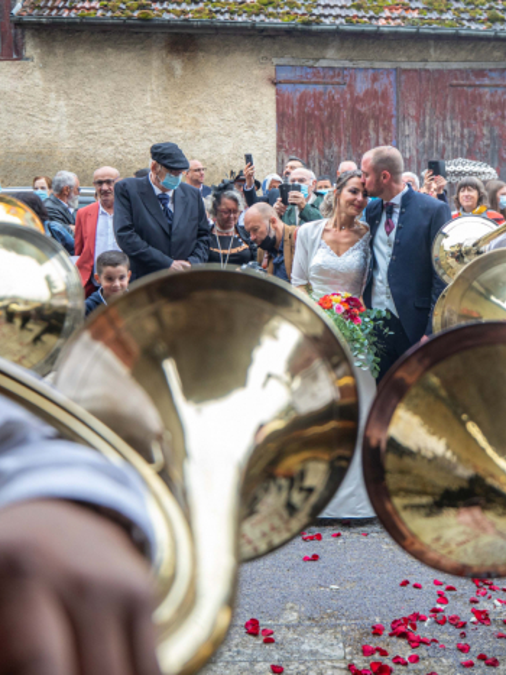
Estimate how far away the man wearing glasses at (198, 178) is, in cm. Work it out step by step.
Opposite edges: (192, 159), (204, 197)
Real span ≈ 31.2 cm
Span in pixels = √((204 − 192)² + (197 − 159)²) = 40 px
Focal length ≈ 810 px
Depth = focal length × real span / span in pixels = 810 × 31.2 / 40 = 631.8 cm
